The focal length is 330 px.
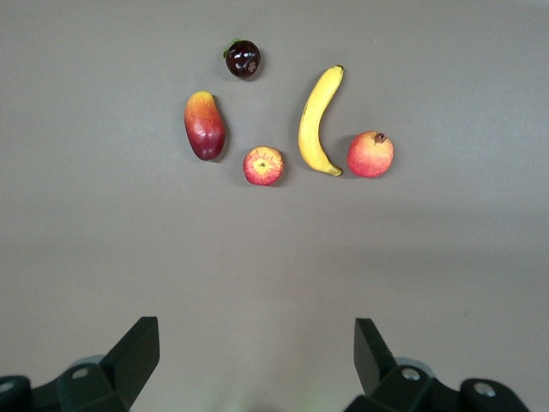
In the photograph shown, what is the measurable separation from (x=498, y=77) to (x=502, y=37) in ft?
0.218

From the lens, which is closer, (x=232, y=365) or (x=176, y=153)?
(x=176, y=153)

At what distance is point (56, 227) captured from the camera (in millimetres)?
684

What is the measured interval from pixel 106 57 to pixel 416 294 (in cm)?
75.0

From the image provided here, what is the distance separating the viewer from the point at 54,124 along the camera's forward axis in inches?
25.68

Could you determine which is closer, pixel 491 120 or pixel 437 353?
pixel 491 120

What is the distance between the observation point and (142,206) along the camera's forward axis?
0.664 metres

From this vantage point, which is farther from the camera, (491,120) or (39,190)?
(39,190)

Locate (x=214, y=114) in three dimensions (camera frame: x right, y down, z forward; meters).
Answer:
(-0.111, -0.168, 0.589)

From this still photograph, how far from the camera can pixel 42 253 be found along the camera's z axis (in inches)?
27.35

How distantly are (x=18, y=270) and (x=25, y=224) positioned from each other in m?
0.105

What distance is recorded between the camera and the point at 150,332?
142mm

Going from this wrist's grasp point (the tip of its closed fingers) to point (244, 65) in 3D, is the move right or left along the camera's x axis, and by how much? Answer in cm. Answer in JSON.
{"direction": "left", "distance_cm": 4.7}

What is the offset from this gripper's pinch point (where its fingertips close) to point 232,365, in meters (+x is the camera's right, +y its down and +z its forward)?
(-0.083, 0.266, 0.534)

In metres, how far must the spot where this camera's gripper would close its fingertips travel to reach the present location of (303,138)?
0.460

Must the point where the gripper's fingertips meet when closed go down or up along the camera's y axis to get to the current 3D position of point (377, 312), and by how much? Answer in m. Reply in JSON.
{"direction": "down", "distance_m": 0.141}

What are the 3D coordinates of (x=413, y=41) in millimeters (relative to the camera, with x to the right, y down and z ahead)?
(240, -297, 582)

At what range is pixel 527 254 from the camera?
618 mm

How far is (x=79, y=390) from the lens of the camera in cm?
9.6

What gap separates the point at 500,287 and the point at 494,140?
10.95 inches

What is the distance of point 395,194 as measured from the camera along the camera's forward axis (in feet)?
2.042

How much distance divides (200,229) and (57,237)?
0.307 meters

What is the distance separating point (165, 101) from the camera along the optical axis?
631 mm

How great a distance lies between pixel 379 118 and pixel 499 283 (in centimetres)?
39.0

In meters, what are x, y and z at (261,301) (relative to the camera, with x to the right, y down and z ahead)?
(-0.033, 0.186, 0.674)
